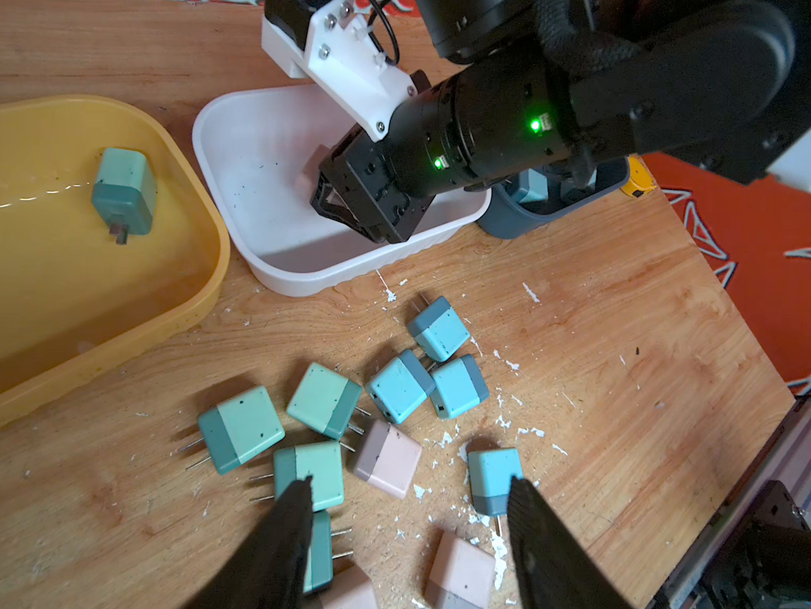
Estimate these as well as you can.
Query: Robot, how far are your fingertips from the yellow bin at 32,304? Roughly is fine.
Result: roughly 30 cm
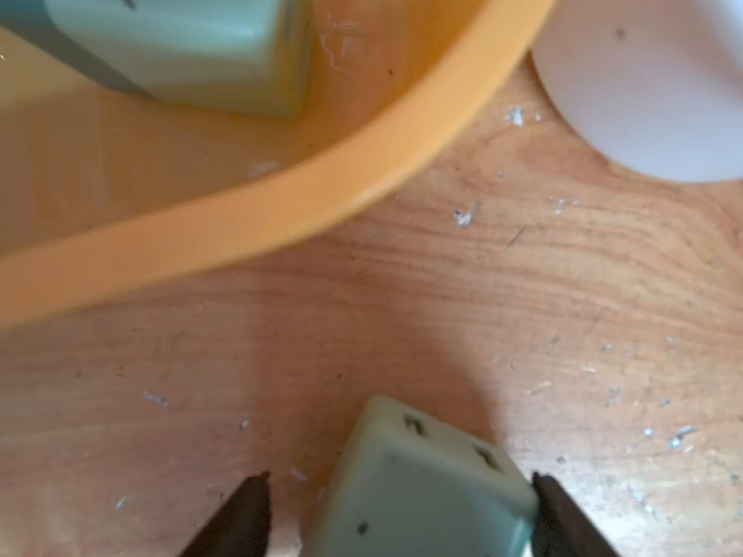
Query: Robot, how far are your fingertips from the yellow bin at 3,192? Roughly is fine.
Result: roughly 11 cm
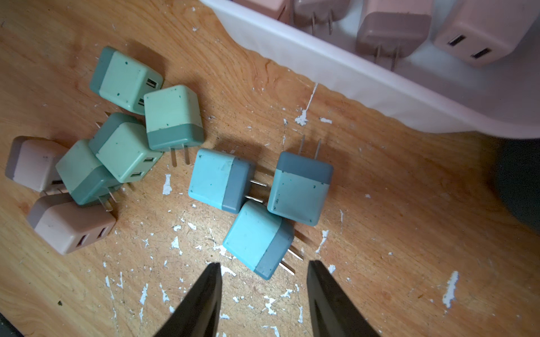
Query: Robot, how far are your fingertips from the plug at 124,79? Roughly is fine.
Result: roughly 18 cm
